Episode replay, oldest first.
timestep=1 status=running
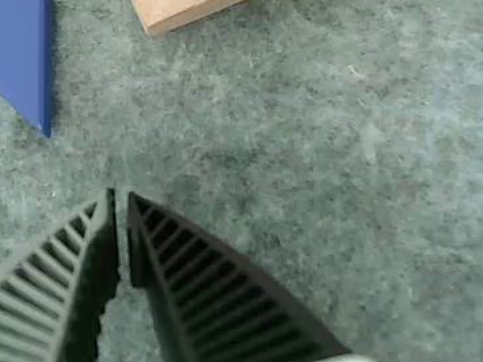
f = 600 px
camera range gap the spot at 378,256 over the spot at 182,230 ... 33 mm
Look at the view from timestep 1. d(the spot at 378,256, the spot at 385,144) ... 26 mm
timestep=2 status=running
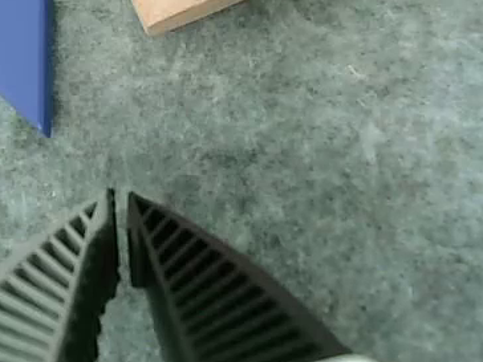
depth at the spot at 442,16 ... 151 mm
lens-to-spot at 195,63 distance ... 148 mm
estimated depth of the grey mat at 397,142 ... 147 mm
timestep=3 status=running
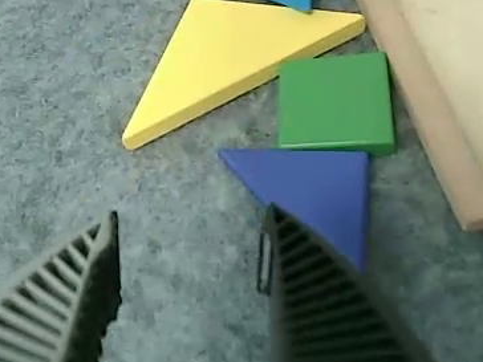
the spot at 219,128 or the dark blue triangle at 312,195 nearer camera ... the dark blue triangle at 312,195
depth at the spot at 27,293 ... 96 mm
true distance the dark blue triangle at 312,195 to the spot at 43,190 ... 93 mm
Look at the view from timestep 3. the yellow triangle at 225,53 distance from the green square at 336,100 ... 43 mm
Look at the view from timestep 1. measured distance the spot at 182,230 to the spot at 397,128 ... 64 mm
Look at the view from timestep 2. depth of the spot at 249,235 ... 143 mm
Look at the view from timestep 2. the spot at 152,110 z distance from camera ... 146 mm
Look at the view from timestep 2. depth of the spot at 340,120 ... 148 mm
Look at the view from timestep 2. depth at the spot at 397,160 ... 146 mm
